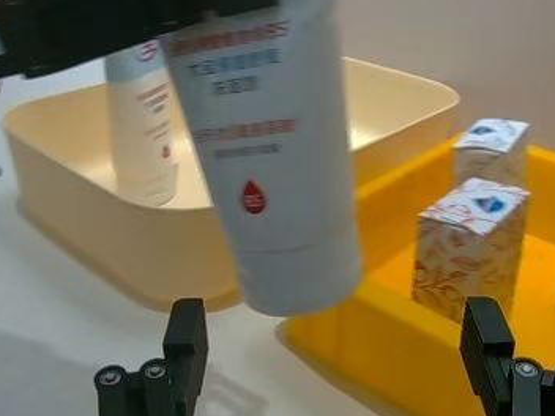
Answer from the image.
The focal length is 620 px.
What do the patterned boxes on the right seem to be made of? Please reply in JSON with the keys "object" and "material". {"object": "patterned boxes", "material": "thin cardboard"}
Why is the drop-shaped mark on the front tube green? The drop-shaped mark on that tube is actually red, not green.
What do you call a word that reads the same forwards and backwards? A palindrome
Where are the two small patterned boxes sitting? They are inside the bright yellow-orange bin on the right.
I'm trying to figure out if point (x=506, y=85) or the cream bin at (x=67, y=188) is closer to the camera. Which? The cream bin at (x=67, y=188) is nearer.
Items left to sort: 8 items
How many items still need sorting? 8 items
